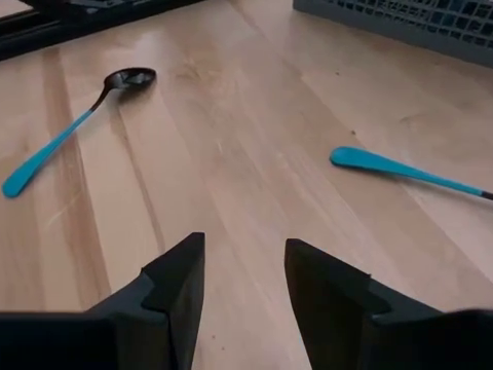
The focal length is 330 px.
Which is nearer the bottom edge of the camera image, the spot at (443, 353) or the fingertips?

the spot at (443, 353)

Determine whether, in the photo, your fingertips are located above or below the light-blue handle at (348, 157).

below

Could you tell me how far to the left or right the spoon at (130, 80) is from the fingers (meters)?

0.102 meters to the left

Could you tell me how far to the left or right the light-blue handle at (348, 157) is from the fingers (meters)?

0.099 meters to the right

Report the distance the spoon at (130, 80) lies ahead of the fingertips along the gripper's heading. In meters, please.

0.273 meters

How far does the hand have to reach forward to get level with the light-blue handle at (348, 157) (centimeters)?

17.2 centimeters

